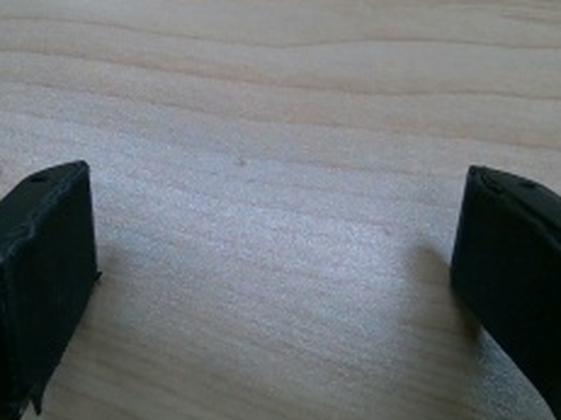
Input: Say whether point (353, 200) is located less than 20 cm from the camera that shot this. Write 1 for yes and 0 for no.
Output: 1
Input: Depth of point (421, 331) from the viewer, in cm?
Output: 10.2
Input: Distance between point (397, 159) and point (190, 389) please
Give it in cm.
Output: 6.4
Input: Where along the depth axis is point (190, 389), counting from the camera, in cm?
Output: 9.4
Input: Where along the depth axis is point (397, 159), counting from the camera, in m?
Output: 0.118
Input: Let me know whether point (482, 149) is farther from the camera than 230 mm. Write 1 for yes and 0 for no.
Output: 0
